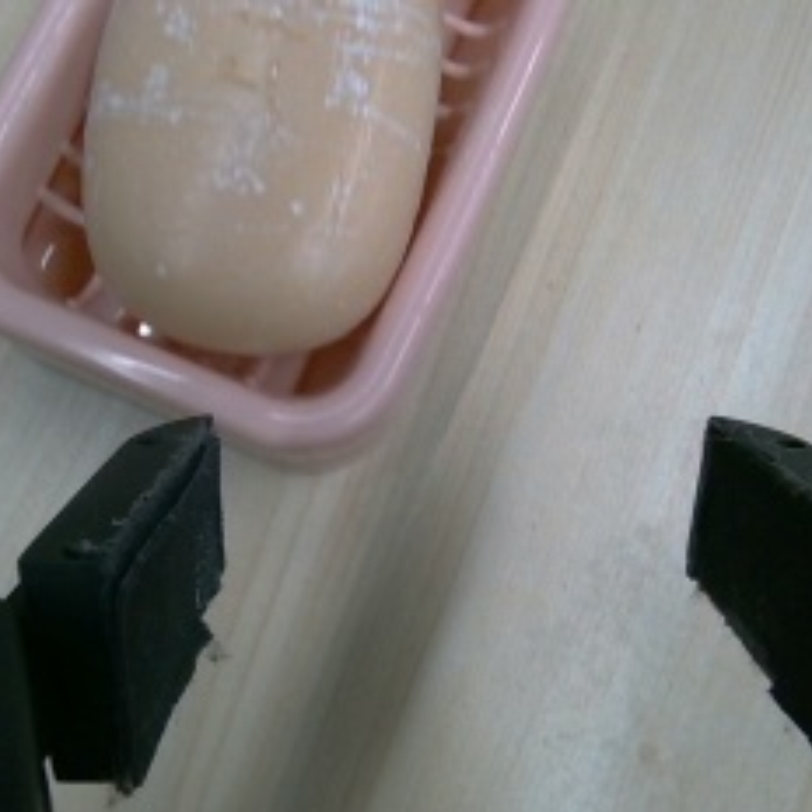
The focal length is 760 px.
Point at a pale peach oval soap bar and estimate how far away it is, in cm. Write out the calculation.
Position in the image: (264, 99)
Opposite edges: (85, 176), (421, 176)
Span in pixels = 421 - 85 = 336 px
Real span ~ 5.5 cm
Distance = focal length * real span / span in pixels = 760 * 5.5 / 336 = 12.4 cm
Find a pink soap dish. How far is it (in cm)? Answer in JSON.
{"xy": [295, 407], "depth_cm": 12.5}
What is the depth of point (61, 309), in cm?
12.6
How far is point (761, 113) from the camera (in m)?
0.174
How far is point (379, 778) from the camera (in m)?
0.149
